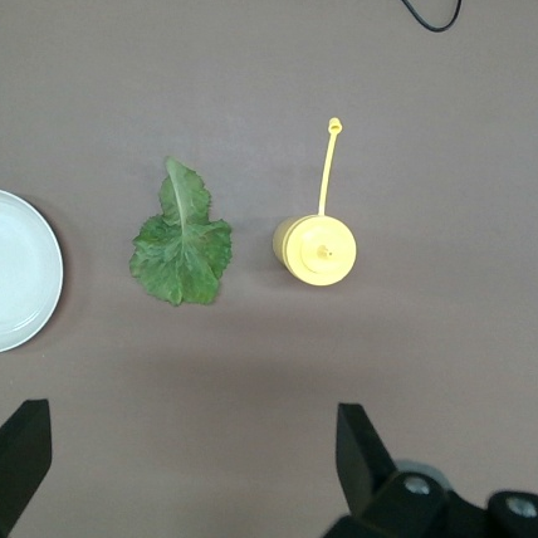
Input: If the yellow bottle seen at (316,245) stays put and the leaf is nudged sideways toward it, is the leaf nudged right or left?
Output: right
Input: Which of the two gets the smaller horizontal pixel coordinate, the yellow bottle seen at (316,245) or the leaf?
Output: the leaf
